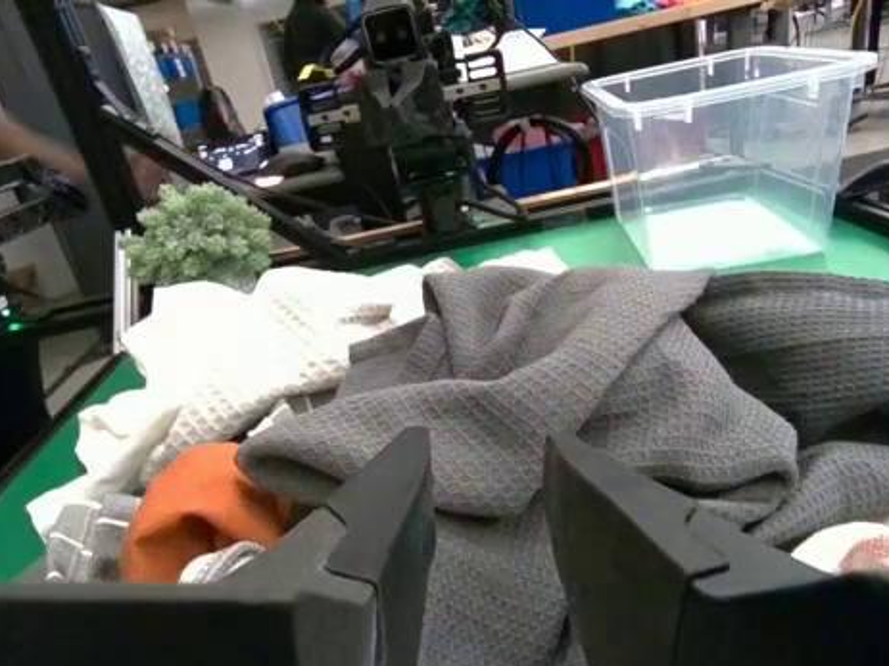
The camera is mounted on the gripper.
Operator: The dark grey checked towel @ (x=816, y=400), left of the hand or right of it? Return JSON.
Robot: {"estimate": "right"}
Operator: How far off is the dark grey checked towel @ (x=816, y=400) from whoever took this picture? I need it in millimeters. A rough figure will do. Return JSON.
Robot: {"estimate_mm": 246}
